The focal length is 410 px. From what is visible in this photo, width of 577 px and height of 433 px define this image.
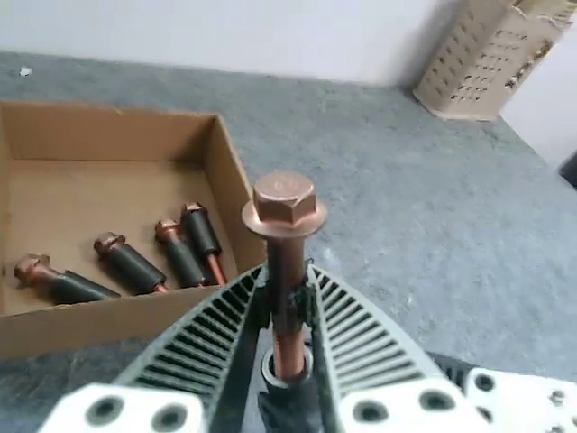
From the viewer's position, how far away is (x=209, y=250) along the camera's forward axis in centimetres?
33.4

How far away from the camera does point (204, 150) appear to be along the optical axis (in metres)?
0.407

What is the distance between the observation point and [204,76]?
53.2 cm

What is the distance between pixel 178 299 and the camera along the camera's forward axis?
270mm

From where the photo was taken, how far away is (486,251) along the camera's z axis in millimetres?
478

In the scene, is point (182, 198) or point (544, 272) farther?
point (544, 272)

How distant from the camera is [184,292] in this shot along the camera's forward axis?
0.269 meters

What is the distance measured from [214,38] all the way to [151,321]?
1.263 feet

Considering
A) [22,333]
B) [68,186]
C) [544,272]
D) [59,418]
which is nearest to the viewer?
[59,418]

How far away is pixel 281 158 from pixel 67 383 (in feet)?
0.999

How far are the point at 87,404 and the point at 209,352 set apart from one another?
0.028 meters

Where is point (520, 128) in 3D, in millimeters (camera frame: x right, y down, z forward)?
(478, -183, 847)

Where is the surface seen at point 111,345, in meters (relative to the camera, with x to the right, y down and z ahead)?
(-0.117, 0.084, 0.269)

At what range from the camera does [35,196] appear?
0.325m

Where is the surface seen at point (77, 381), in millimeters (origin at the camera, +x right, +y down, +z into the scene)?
(-127, 98, 245)

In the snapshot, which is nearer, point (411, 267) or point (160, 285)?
point (160, 285)

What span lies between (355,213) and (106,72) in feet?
1.057

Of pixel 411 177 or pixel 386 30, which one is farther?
pixel 386 30

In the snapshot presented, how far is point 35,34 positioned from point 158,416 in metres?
0.497

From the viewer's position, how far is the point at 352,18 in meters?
0.577

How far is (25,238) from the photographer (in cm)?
29.7

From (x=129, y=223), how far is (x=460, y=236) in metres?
0.362

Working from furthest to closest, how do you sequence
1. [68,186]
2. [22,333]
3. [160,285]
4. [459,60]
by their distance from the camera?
[459,60] > [68,186] > [160,285] > [22,333]
